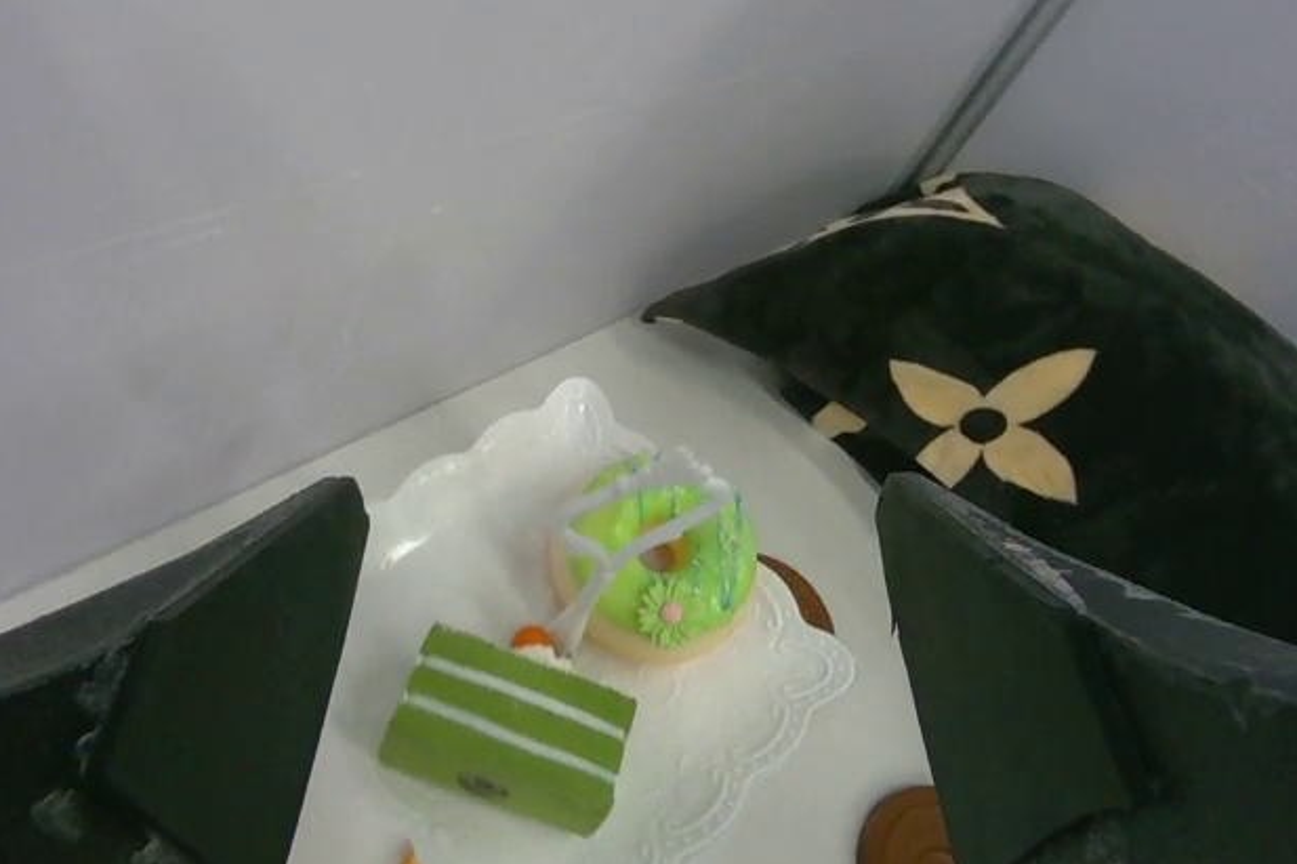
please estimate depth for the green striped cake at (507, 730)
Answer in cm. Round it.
~25 cm
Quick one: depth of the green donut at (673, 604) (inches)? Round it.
~11 in
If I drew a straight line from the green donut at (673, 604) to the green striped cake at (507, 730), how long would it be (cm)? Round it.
~6 cm
